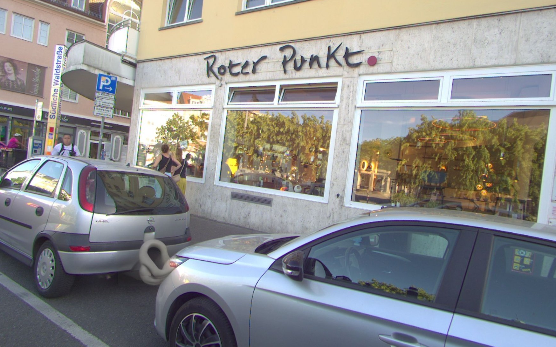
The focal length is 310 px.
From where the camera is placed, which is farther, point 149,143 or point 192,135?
point 192,135

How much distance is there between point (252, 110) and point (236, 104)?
0.58 metres

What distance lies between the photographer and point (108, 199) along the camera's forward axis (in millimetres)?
3735

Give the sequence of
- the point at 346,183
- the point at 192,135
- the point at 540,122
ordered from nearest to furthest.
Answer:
1. the point at 346,183
2. the point at 540,122
3. the point at 192,135

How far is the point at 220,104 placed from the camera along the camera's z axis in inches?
329

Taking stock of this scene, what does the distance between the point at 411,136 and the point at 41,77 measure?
25056 millimetres

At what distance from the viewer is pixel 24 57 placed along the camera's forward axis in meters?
22.5

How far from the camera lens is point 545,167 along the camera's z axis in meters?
5.76

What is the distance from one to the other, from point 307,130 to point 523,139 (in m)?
6.90

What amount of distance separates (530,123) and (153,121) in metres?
11.2

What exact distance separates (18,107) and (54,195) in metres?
24.7

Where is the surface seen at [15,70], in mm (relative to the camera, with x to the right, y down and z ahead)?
(-17897, -6758, 22263)

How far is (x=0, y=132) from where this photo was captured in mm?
22195

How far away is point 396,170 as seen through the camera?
11.0 metres

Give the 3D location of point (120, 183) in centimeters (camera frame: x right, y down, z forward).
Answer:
(-180, 12, 367)

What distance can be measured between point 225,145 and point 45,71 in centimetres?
2216

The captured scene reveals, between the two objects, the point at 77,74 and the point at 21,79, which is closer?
the point at 77,74

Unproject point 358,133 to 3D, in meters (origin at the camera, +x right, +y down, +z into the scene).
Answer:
(1.65, -0.79, 6.35)

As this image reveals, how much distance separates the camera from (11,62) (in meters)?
22.1

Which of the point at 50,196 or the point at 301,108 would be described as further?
the point at 301,108

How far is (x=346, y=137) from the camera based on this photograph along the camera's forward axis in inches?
253

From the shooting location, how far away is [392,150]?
11.2m

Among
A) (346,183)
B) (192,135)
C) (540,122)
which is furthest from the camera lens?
(192,135)
